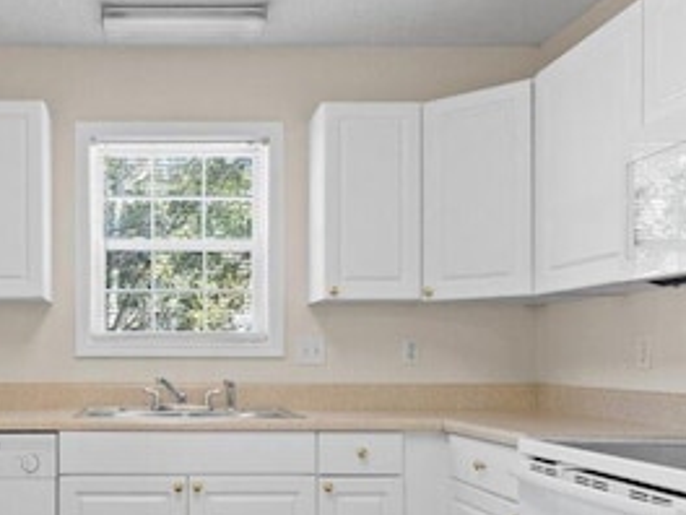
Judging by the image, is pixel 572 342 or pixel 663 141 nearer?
pixel 663 141

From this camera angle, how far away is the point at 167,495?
3201mm

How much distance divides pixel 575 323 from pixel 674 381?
2.35 ft

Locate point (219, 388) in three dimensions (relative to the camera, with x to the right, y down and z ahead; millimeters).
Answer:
(-526, 560, 3876)

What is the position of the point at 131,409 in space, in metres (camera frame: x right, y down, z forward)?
(-0.90, 0.64, 3.79)

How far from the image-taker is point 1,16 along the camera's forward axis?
3541mm

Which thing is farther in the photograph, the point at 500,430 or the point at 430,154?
the point at 430,154

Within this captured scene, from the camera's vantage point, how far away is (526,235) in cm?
357

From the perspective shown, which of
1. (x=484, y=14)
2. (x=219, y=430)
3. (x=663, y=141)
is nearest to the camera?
(x=663, y=141)

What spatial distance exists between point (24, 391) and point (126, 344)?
1.58 feet

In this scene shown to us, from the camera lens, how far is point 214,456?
325 centimetres

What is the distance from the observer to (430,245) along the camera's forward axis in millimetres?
3815

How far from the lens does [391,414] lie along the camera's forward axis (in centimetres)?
378

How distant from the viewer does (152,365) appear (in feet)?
12.7

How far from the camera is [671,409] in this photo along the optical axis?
318 cm

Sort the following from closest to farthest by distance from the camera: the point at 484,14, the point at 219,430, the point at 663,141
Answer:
1. the point at 663,141
2. the point at 219,430
3. the point at 484,14

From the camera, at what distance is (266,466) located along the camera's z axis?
328 cm

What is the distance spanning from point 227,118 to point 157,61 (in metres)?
0.39

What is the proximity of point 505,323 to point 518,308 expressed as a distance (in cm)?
9

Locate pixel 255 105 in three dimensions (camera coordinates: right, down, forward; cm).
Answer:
(-39, -66, 408)

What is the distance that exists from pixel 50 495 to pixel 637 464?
1998 millimetres

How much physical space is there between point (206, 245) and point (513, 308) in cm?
136
